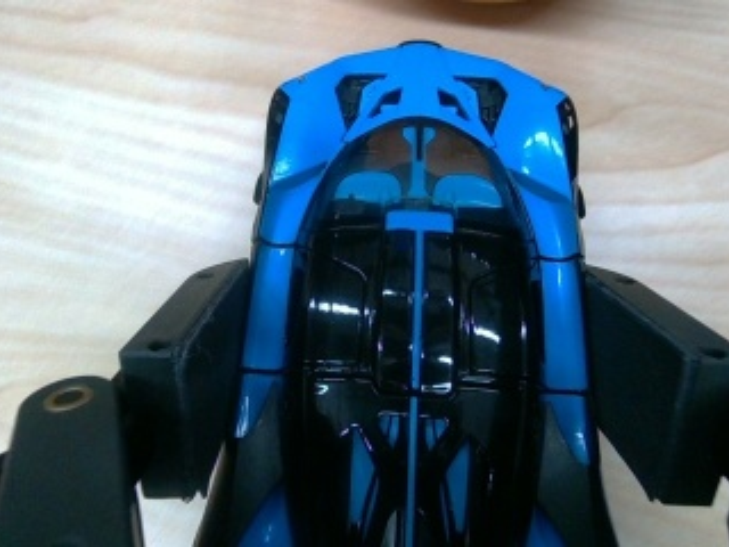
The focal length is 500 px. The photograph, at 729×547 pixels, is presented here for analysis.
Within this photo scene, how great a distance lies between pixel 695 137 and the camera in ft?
0.501

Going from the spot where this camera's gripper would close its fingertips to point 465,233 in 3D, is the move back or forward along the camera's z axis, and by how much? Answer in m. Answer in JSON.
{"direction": "back", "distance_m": 0.031}

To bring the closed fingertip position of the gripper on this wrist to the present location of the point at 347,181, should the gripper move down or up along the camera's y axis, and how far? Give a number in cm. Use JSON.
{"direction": "up", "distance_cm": 2.2}

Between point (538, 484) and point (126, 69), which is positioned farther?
point (126, 69)

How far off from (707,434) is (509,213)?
42 mm

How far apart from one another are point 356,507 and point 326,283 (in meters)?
0.034

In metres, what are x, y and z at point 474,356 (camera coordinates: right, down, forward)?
(0.017, 0.013, 0.076)

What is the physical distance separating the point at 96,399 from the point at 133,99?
0.428ft

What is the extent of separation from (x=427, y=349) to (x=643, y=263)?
0.309 feet

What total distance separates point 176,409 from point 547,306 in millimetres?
57

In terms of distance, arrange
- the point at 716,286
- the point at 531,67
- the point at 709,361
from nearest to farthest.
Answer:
the point at 709,361 < the point at 716,286 < the point at 531,67

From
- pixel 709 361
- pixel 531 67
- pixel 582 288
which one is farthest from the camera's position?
pixel 531 67

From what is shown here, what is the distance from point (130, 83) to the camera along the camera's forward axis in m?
0.162

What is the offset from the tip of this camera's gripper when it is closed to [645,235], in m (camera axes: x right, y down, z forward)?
(0.073, -0.017, 0.029)

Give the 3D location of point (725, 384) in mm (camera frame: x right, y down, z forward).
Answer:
(45, 14, 63)

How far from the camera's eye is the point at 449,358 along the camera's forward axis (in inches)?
2.97

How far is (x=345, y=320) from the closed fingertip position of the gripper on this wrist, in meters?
0.036

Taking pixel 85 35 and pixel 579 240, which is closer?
pixel 579 240

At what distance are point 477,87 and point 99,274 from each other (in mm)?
112

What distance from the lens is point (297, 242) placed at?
0.083m

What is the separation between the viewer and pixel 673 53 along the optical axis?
0.164 meters

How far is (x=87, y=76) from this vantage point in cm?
16.4

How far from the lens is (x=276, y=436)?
74 millimetres

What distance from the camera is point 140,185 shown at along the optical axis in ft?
0.488

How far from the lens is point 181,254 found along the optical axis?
141 mm

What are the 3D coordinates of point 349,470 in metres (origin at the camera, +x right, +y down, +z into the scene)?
(-0.002, 0.029, 0.072)
